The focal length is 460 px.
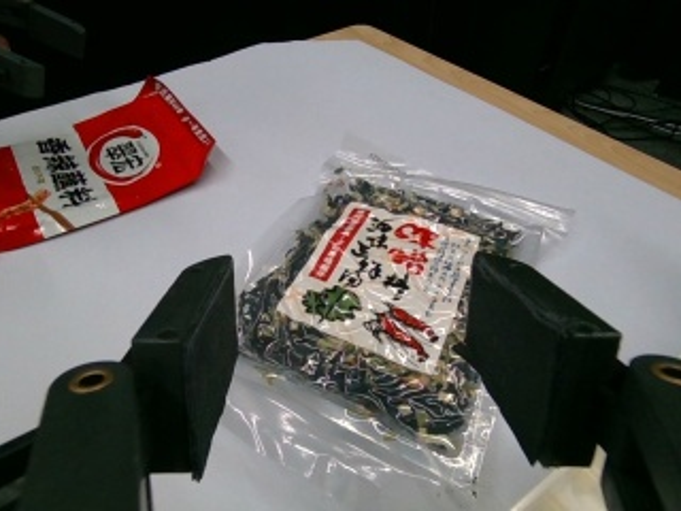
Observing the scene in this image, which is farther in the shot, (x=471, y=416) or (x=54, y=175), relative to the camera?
(x=54, y=175)

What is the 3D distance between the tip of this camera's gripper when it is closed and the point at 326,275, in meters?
0.188

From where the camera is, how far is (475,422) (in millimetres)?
242

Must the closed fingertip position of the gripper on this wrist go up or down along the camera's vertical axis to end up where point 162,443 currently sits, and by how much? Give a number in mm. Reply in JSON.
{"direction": "down", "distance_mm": 23}

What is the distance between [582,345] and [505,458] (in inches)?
7.57

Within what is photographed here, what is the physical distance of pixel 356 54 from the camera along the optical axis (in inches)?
22.52

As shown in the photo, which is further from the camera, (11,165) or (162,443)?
(11,165)

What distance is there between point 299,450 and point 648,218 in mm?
319

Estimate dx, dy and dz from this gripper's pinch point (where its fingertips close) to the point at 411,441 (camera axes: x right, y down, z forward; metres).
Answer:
(0.033, 0.086, 0.120)

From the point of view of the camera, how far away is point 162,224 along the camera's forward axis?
0.356 meters

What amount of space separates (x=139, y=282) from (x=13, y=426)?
0.112m

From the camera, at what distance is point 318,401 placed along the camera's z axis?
0.252 metres

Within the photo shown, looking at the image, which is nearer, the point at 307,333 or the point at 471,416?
the point at 471,416

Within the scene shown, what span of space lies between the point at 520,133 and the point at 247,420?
1.200 ft

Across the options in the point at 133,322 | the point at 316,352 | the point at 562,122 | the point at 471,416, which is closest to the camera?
the point at 471,416

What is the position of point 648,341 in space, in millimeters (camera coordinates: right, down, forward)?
(188, 53, 292)

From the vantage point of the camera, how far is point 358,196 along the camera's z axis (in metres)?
0.365

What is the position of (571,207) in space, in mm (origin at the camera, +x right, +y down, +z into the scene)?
(183, -38, 378)

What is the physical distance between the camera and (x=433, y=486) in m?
0.220

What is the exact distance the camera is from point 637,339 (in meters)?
0.293

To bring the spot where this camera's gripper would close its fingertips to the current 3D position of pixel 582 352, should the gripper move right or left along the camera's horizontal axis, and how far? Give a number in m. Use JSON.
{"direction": "right", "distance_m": 0.033}

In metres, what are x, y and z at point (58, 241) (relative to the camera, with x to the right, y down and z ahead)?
(-0.216, -0.011, 0.341)

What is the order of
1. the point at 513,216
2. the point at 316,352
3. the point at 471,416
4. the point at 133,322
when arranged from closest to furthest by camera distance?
the point at 471,416 → the point at 316,352 → the point at 133,322 → the point at 513,216

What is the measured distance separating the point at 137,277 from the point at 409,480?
221mm

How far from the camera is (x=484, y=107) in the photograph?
484mm

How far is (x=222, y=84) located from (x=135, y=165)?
168 millimetres

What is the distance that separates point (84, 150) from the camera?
0.415 metres
